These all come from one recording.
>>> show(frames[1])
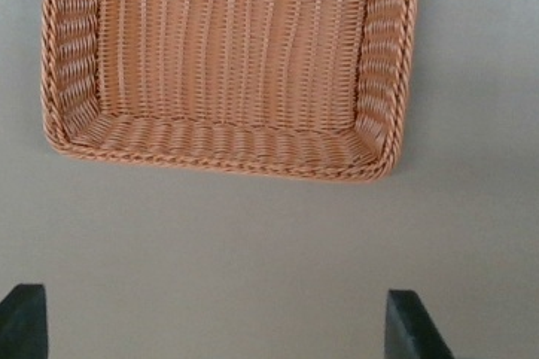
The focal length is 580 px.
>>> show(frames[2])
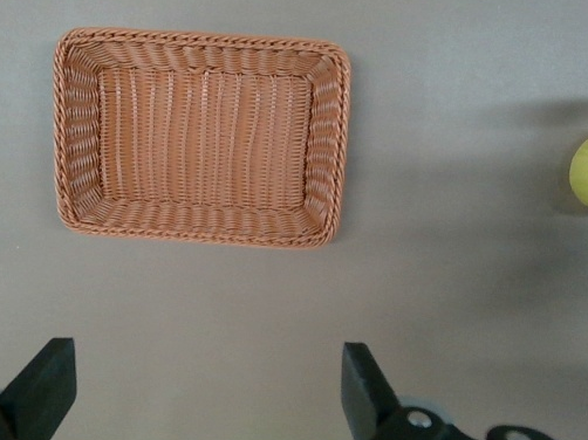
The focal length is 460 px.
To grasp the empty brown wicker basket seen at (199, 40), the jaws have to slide left.
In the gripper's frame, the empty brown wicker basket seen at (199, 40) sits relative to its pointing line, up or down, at 20.9 cm up.
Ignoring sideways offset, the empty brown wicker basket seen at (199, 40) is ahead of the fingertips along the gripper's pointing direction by 37.7 cm.
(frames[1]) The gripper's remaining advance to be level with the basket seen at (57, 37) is 39.4 cm.
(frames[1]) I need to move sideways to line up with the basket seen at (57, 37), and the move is 17.7 cm to the left.
